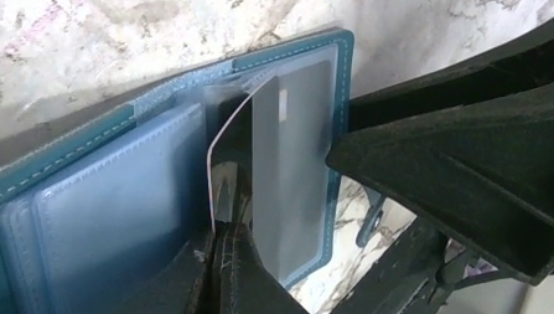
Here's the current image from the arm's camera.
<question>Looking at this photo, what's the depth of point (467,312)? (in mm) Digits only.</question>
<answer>506</answer>
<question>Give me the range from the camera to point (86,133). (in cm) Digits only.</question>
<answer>12</answer>
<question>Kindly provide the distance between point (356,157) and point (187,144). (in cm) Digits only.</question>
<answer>7</answer>
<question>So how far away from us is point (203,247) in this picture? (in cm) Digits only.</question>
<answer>12</answer>
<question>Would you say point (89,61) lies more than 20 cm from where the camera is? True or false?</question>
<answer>false</answer>
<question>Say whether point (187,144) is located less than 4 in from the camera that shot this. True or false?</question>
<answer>false</answer>
